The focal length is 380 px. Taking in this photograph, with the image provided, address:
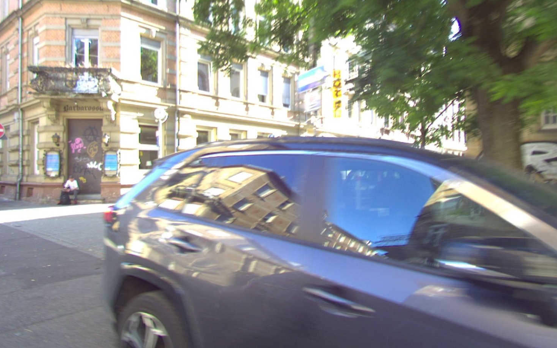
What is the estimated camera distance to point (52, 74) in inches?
599

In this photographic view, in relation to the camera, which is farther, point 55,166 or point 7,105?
point 7,105

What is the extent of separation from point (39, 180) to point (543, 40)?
1714cm

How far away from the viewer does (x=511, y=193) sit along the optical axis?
6.34 ft

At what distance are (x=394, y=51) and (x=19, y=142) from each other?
18.6 m

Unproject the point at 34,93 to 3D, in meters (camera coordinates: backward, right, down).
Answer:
(-14.25, -9.38, -3.03)

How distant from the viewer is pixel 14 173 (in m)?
17.3

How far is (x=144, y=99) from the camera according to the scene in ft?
53.1

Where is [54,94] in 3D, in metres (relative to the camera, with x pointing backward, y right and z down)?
(-14.35, -8.65, -3.00)

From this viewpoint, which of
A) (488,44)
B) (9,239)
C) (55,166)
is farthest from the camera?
(55,166)

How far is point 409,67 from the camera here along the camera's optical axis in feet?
12.0

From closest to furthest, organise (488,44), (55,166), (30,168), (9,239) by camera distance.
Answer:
(488,44) → (9,239) → (55,166) → (30,168)

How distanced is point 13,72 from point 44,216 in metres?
10.2

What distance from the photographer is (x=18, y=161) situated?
55.3 ft

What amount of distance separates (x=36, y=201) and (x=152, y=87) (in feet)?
21.6

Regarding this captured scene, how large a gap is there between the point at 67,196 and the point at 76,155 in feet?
6.25

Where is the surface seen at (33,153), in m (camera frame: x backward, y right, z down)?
(-16.85, -11.08, -0.91)

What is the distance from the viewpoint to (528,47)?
5.31 metres

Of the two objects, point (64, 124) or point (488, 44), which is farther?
point (64, 124)

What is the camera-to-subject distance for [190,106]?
1784 cm

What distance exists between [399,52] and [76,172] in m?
15.6

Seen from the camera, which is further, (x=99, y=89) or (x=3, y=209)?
(x=99, y=89)

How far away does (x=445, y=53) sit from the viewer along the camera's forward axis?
4.40 m
